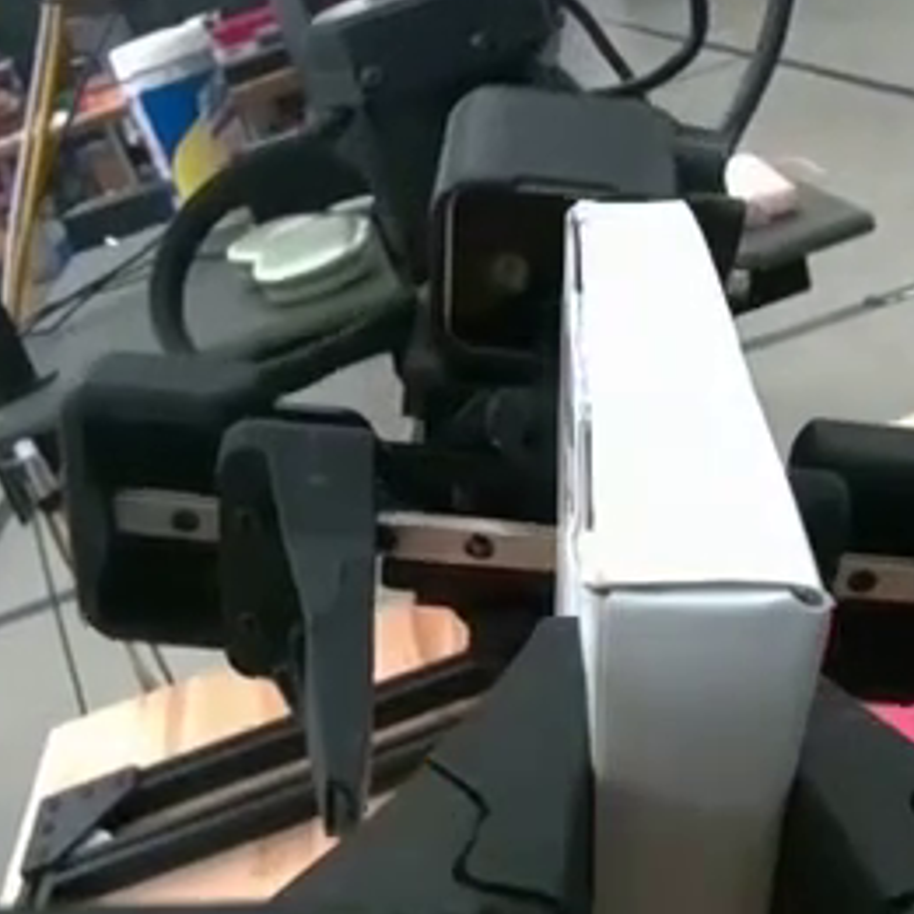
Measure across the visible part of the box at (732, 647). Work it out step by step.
Physical span ~ 1.5 cm
Edges: (586, 647), (821, 647)
Span in pixels = 821 - 586 = 235 px
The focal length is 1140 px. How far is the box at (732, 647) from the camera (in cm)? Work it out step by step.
Distance from the camera = focal length * physical span / span in pixels = 1140 * 1.5 / 235 = 7.3 cm
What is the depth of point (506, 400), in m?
0.243
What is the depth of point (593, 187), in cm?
21.6
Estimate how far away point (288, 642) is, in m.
0.222
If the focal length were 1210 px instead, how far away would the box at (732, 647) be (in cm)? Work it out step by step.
Distance from the camera = focal length * physical span / span in pixels = 1210 * 1.5 / 235 = 7.7 cm
